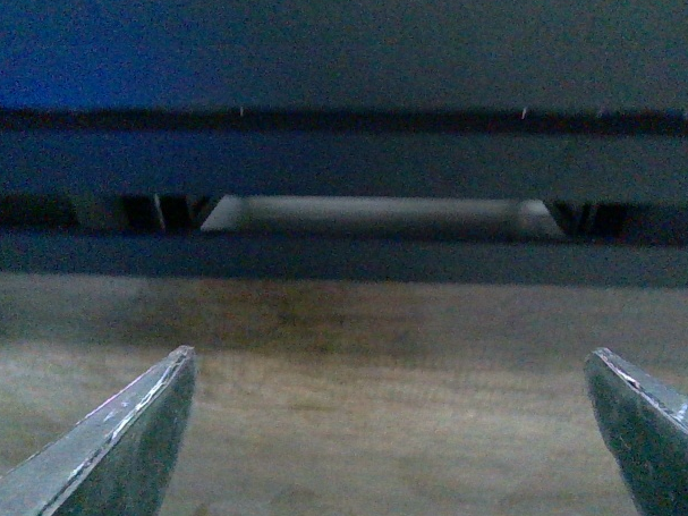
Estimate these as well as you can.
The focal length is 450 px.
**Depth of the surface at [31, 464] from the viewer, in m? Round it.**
Seen from the camera, the surface at [31, 464] lies at a depth of 0.06 m.

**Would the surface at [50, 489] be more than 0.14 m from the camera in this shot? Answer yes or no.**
no

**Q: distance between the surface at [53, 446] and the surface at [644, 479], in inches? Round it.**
Measured point to point, the surface at [53, 446] and the surface at [644, 479] are 4 in apart.

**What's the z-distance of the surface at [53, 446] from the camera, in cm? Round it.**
The range from the camera to the surface at [53, 446] is 7 cm.

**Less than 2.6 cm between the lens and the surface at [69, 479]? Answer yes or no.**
no

